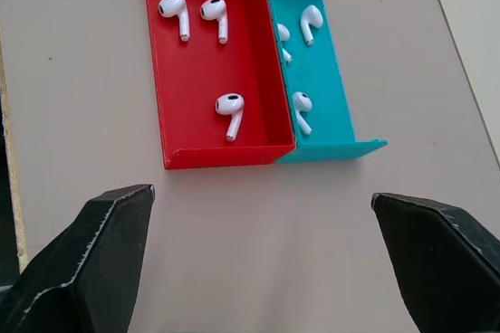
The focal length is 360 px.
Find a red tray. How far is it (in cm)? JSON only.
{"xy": [199, 70], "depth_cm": 23.6}
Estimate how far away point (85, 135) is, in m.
0.202
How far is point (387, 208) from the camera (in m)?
0.095
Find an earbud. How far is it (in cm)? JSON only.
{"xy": [173, 4], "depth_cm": 22.9}
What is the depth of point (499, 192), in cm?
32.4
